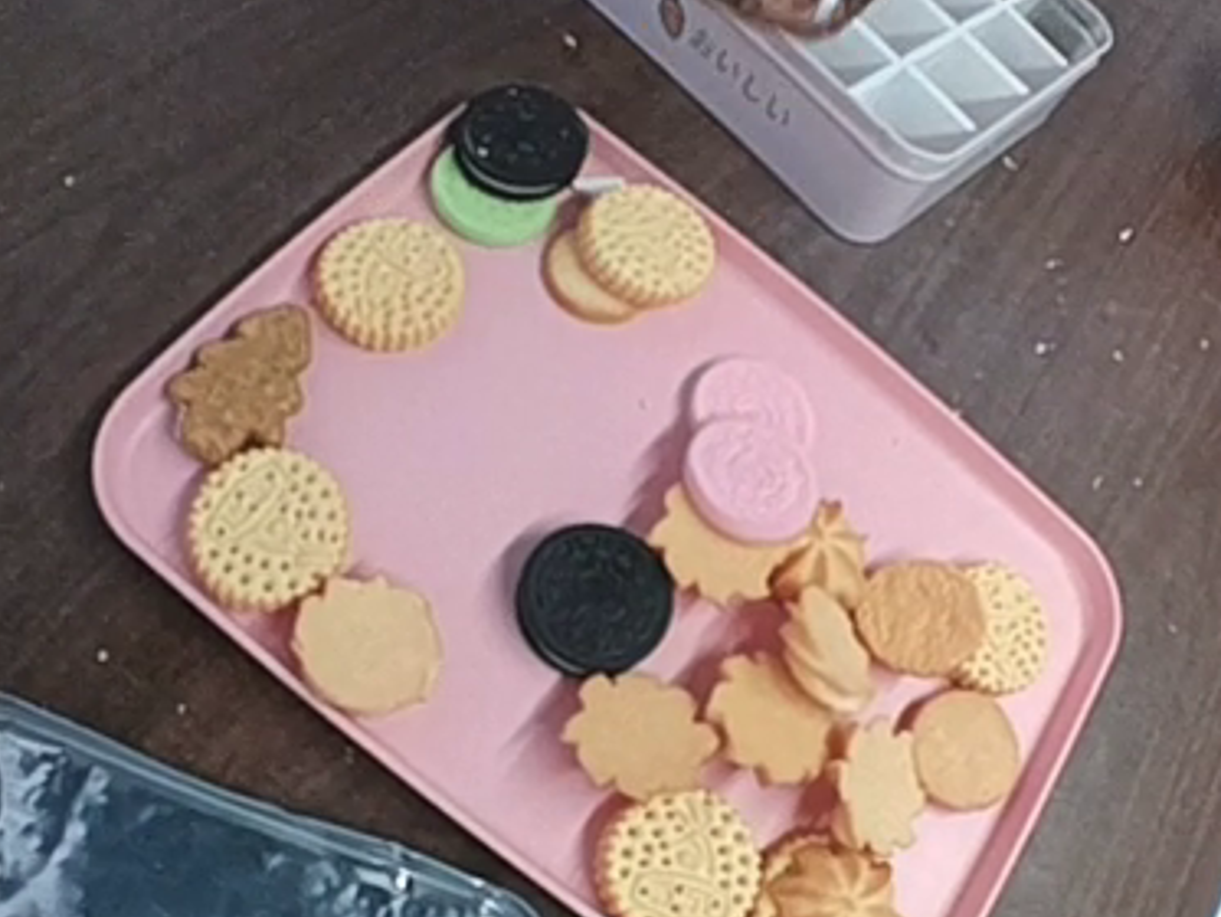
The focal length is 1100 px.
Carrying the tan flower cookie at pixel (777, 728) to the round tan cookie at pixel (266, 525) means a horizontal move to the left in the frame.
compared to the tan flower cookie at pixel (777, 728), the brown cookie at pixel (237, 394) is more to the left in this shot.
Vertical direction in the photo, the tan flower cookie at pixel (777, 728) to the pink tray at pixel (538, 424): up.
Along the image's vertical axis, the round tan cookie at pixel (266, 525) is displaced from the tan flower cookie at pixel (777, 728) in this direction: up.
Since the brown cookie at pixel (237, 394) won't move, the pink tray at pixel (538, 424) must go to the left in the image to meet it.
